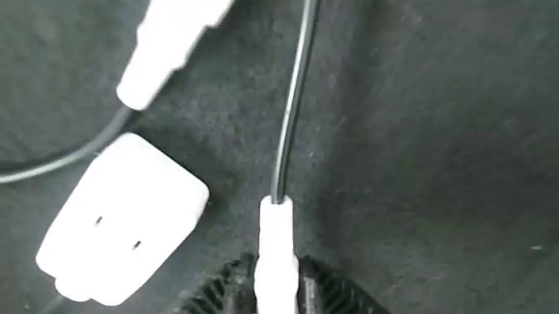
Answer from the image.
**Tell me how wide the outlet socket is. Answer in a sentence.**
The real width of the outlet socket is roughly 3.0cm.

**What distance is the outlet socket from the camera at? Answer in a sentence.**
The distance between the lens and the outlet socket is 11.7cm.

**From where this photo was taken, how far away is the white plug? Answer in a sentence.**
From where the picture was taken, the white plug is about 11.8cm away.

